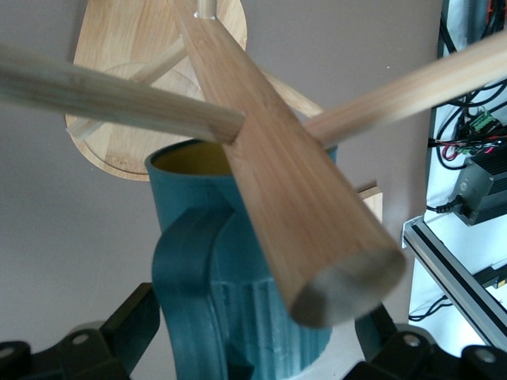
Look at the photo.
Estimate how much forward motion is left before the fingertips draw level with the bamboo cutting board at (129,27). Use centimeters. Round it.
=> 12
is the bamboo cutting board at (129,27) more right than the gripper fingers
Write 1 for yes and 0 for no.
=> 0
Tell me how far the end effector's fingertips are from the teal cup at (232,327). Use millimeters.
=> 46
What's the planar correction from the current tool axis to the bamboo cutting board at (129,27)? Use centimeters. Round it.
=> left by 11, up by 17
